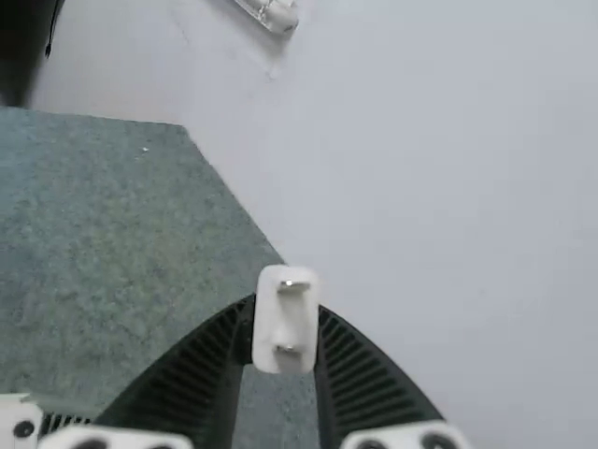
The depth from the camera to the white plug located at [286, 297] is 0.12 m.
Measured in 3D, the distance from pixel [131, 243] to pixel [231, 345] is 0.40 m.
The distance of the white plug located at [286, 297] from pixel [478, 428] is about 0.42 m.
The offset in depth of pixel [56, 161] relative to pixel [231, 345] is 0.40 m.
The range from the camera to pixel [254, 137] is 0.62 m.
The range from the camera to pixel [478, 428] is 0.45 m.
